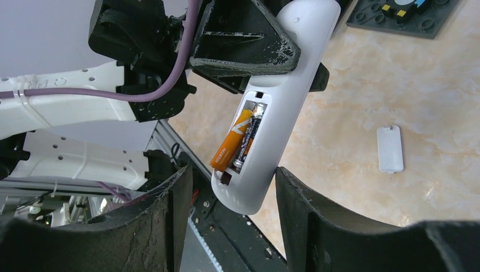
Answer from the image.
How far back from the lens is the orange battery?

about 152mm

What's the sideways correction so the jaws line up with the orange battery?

left 5mm

